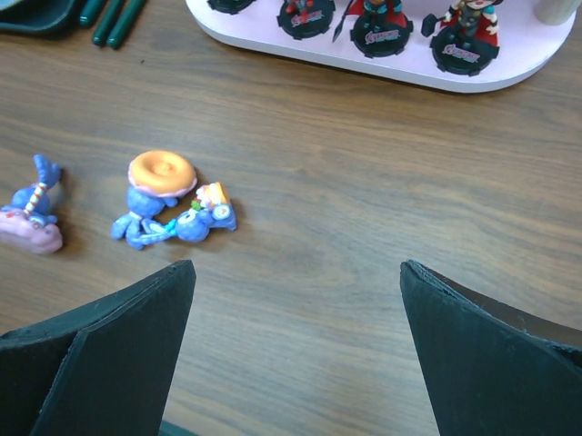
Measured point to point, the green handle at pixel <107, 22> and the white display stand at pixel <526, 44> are 45 centimetres apart.
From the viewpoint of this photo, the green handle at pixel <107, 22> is 42 centimetres away.
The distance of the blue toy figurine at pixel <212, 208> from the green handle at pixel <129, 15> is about 28 centimetres.
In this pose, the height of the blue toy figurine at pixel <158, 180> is 5 centimetres.
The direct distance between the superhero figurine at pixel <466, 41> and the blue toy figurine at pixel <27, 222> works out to 43 centimetres.
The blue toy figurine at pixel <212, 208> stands 4 centimetres high.
